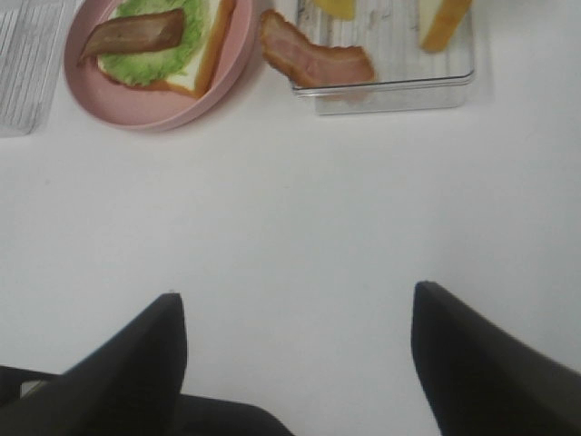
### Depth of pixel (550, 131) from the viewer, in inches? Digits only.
12.8

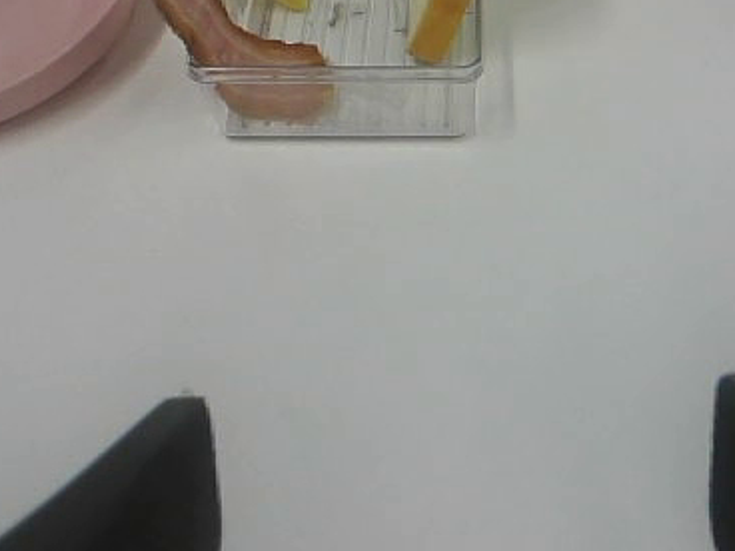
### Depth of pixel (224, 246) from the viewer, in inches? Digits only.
17.4

